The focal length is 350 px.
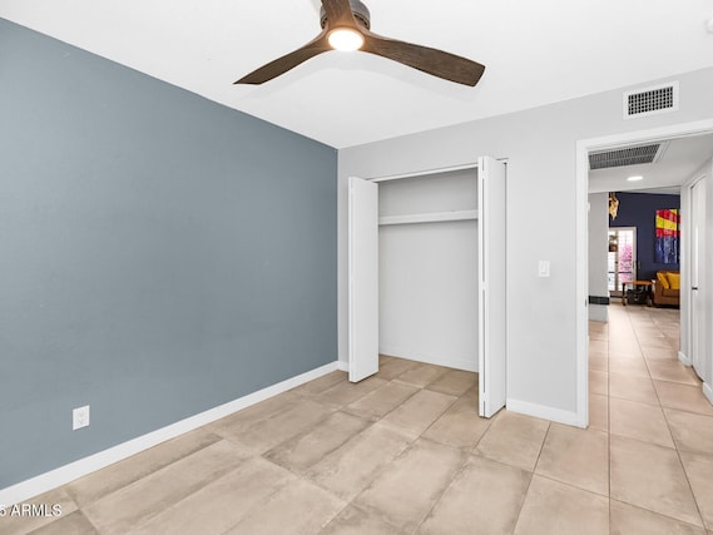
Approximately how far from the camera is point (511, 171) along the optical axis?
116 inches

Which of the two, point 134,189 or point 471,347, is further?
point 471,347

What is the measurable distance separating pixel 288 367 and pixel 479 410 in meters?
1.82

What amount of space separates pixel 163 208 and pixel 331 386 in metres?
2.22

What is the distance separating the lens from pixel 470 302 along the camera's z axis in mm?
3944

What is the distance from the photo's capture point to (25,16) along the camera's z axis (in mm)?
1918

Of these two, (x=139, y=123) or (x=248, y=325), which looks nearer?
(x=139, y=123)

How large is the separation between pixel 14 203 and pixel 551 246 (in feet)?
11.6

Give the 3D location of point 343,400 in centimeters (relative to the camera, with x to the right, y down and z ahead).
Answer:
(-11, 122, 323)

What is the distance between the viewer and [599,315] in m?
6.97

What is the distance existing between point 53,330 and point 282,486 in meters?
1.60

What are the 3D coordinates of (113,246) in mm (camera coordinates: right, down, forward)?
(-1565, -138, 2339)

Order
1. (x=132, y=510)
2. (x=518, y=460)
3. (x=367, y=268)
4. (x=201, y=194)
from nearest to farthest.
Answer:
(x=132, y=510), (x=518, y=460), (x=201, y=194), (x=367, y=268)

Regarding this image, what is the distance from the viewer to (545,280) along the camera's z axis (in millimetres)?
2811

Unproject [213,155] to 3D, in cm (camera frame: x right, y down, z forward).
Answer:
(-115, -90, 290)

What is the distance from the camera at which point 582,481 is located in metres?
2.00

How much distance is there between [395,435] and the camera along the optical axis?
2593 millimetres

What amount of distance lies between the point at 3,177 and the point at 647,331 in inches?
323

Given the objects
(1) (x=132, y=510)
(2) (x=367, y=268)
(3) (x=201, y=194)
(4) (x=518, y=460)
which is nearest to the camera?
(1) (x=132, y=510)

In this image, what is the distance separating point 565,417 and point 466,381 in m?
1.06

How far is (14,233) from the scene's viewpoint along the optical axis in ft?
6.50

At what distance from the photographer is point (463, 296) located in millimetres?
4005
